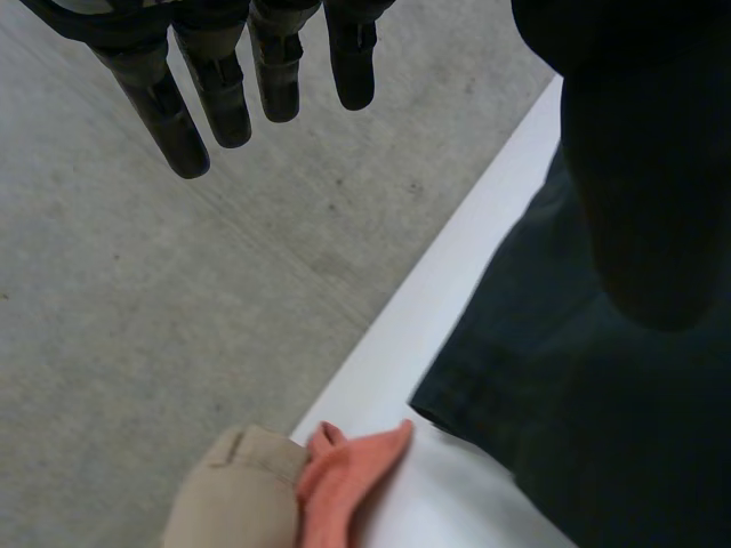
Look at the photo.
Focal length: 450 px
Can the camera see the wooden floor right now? no
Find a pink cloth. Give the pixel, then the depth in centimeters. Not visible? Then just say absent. x=348, y=474, 35.9 cm
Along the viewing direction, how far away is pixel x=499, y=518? about 22.7 cm
